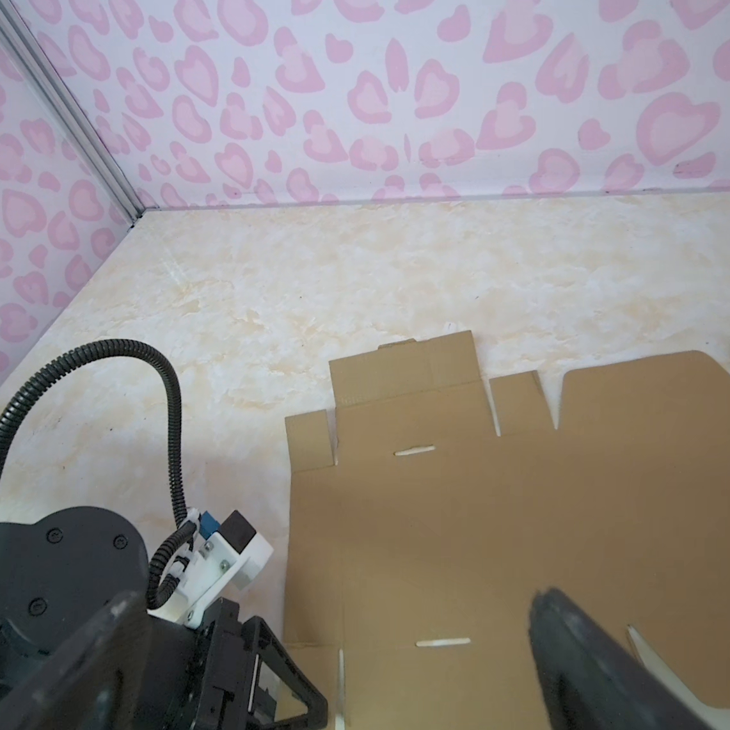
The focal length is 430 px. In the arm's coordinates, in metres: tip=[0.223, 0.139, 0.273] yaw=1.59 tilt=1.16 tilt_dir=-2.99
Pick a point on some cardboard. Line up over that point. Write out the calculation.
Cardboard: pixel (724, 516)
Where the gripper would land: (445, 698)
Gap right in the picture ≈ 0.214 m
Gap up in the picture ≈ 0.094 m
Picture right, in the arm's axes = (cos(yaw), sin(yaw)) = (cos(1.59), sin(1.59)) = (-0.019, 1.000)
Picture up, in the arm's axes = (-sin(yaw), cos(yaw)) = (-1.000, -0.019)
Move = gap right × picture right + gap up × picture up = 0.214 × (-0.019, 1.000) + 0.094 × (-1.000, -0.019) = (-0.098, 0.212) m
Target = tip + move = (0.223, 0.139) + (-0.098, 0.212) = (0.125, 0.351) m
Length of the move = √((-0.098)² + 0.212²) = 0.234 m
Lined up to begin with (within 0.02 m)? 0.234 ≥ 0.02, so no
